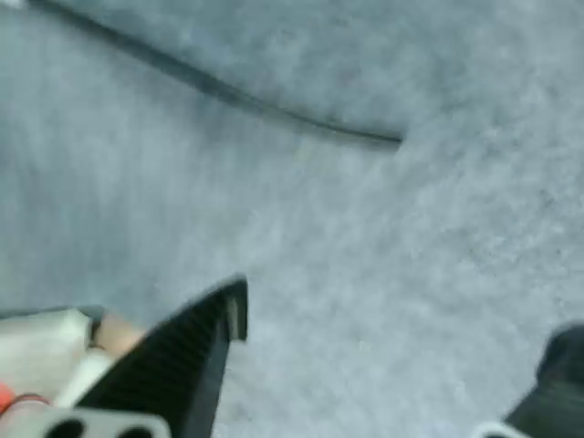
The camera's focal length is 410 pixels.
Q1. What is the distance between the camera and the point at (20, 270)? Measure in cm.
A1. 18

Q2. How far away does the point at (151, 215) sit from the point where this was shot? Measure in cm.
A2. 16

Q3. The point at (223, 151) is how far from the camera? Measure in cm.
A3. 15

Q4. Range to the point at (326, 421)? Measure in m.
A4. 0.22

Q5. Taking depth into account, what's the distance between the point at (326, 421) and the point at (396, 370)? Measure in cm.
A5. 5

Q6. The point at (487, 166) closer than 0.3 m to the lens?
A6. yes

